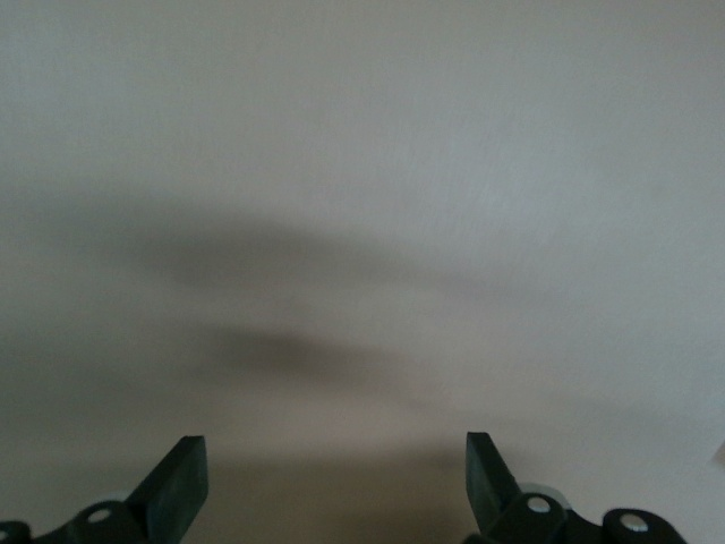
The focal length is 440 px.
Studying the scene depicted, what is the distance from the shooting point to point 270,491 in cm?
29.0

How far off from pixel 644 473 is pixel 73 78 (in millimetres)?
444

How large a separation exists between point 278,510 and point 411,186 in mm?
230

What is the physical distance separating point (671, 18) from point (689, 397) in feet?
0.802

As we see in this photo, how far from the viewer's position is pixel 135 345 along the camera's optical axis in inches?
10.57

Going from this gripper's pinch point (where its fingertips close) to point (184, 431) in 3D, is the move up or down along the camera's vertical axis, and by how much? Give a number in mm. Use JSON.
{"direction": "down", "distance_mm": 36}

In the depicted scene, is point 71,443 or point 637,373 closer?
point 71,443

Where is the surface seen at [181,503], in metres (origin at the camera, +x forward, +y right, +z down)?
(0.130, -0.055, 0.068)

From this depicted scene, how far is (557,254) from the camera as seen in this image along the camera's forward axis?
278 millimetres

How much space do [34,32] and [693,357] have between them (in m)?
0.450

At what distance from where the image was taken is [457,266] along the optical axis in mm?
275

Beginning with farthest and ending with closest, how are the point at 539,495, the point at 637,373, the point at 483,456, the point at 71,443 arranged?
the point at 637,373
the point at 71,443
the point at 483,456
the point at 539,495

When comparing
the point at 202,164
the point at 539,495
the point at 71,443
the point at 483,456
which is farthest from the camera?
the point at 71,443

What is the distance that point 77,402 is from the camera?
0.271 metres

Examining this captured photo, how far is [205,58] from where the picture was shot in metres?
0.246

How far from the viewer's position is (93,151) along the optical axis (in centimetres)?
25.0

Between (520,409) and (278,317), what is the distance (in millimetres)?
172

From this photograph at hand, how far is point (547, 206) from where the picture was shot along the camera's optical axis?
0.897 ft

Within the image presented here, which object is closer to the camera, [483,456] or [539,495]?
[539,495]

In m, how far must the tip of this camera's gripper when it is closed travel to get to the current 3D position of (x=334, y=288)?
0.121

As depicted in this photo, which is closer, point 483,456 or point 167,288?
point 483,456

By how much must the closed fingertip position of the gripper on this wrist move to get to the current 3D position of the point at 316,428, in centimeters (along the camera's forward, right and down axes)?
(12.1, -2.2, 3.7)

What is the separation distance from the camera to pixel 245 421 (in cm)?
28.1

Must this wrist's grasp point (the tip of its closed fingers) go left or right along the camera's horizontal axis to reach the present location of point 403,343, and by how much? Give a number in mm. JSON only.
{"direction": "right", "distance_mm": 34}

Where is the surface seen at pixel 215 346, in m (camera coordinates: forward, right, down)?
(0.272, -0.093, 0.043)

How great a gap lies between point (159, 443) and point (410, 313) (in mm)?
181

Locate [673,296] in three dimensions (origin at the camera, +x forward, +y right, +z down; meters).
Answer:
(0.289, 0.204, 0.013)
